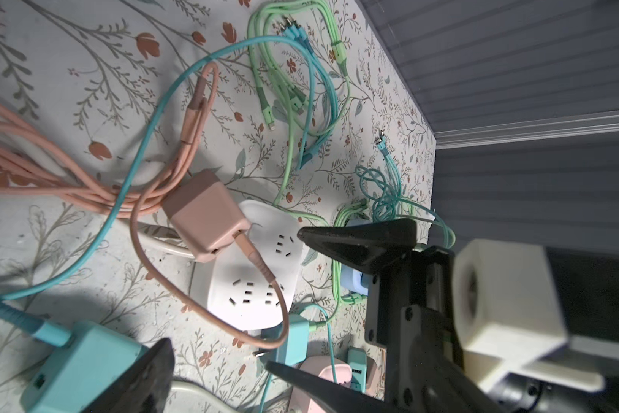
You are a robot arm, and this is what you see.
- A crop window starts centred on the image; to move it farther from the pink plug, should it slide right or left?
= right
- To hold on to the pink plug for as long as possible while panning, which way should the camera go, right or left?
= left
